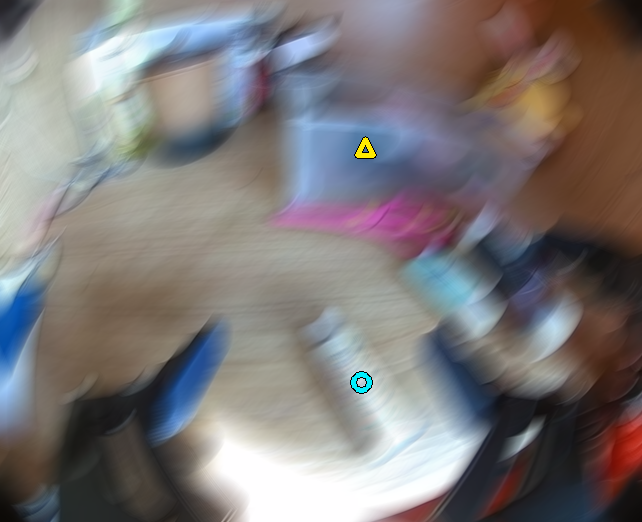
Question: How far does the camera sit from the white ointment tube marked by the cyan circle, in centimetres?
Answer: 11.2

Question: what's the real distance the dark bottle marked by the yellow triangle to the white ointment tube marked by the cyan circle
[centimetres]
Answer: 14.7

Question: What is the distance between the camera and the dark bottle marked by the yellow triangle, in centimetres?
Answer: 16.4

